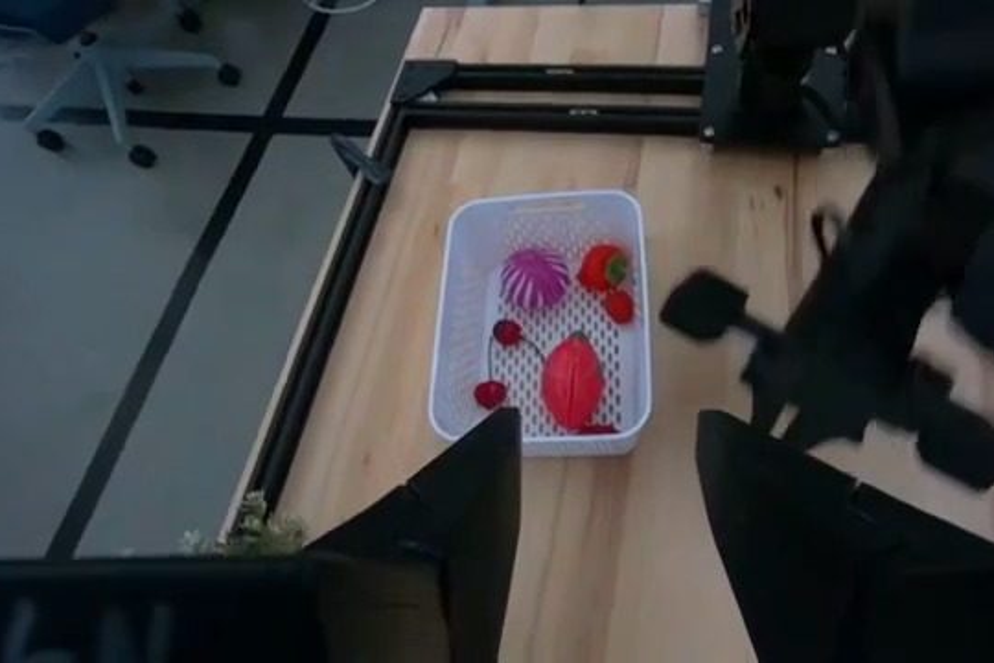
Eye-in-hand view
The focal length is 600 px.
**Question:** How wide do my fingers need to spread to hold the red strawberry @ (575, 380)? [cm]
**Answer:** About 5.2 centimeters.

**Question:** The red strawberry @ (575, 380) from the white perforated basket @ (455, 315), distance? [cm]
**Answer:** About 11.2 centimeters.

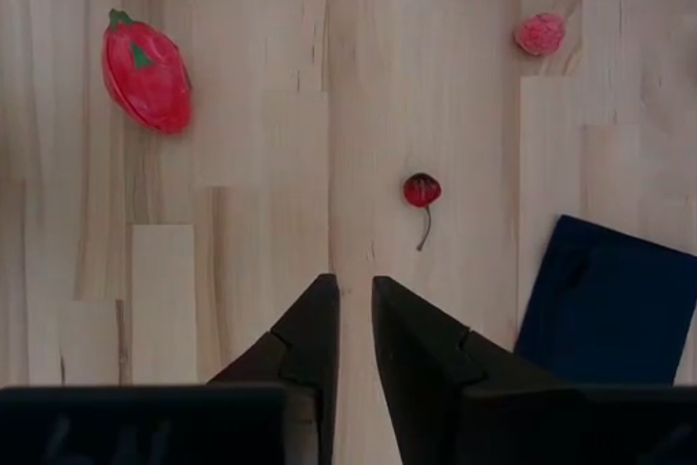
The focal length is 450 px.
**Question:** How wide do my fingers need to spread to hold the big red fruit @ (148, 73)? [cm]
**Answer:** About 4.7 centimeters.

**Question:** The big red fruit @ (148, 73) from the dark blue folded cloth @ (612, 301), distance? [cm]
**Answer:** About 34.5 centimeters.

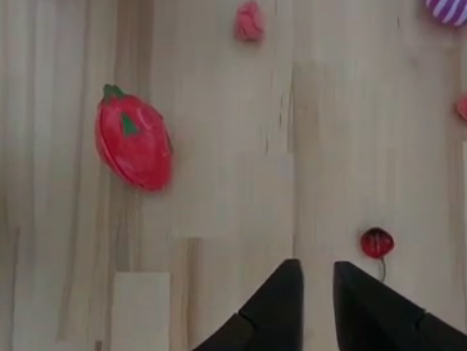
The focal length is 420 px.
**Question:** How wide do my fingers need to spread to hold the large red fruit @ (134, 139)? [cm]
**Answer:** About 4.7 centimeters.

**Question:** The cherry @ (377, 243) from the large red fruit @ (134, 139), distance? [cm]
**Answer:** About 18.7 centimeters.

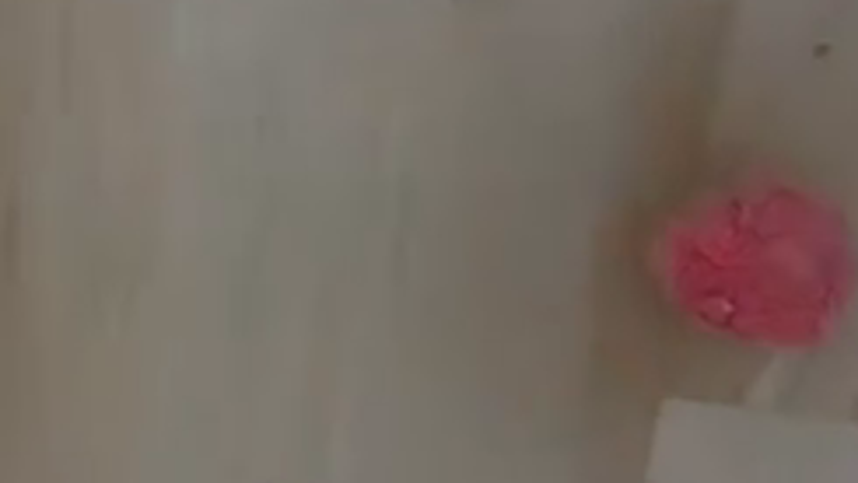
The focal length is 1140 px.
**Question:** How wide do my fingers need to spread to hold the raspberry @ (754, 267)? [cm]
**Answer:** About 3.0 centimeters.

